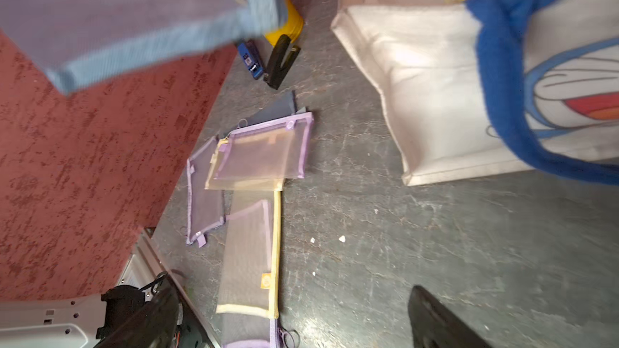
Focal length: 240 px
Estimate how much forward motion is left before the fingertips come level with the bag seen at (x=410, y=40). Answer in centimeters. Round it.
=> around 10cm
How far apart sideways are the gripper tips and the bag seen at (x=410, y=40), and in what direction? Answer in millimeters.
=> 71mm to the right
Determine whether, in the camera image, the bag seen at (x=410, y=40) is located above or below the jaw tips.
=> above
